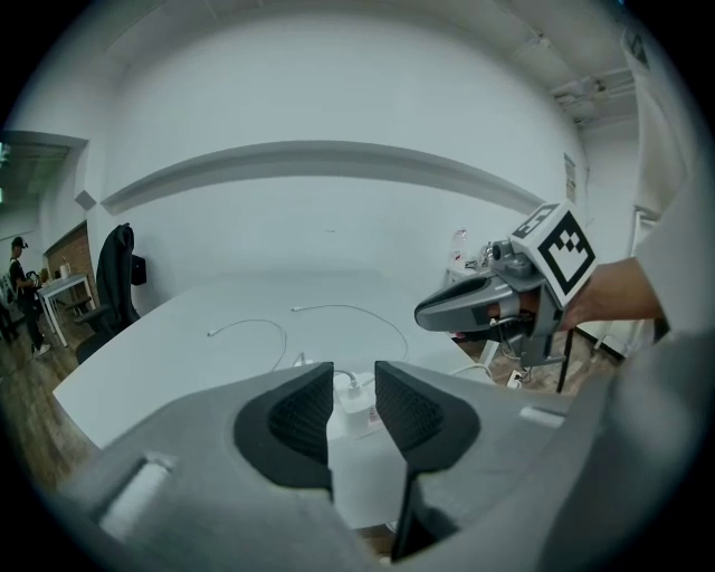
Is pixel column 215, row 173 nearer to the point the photo was taken from than the charger at pixel column 358, row 406? -> no
So how far away from us is pixel column 236, row 270 in this picture? I need it in cm. Round it. Leave out the unit. -> 104
Give me the range from the camera to pixel column 323, row 228. I need it in cm. Round it. Leave out the unit. -> 103
Given pixel column 342, row 210 and pixel column 459, row 303, return the one closer to the camera. -> pixel column 459, row 303
Camera distance of pixel column 397, row 353? I need it in cm. Round it. Leave out the unit. -> 35
In this photo, does pixel column 337, row 194 lie less than 200 cm from the point the shot was taken from? -> yes
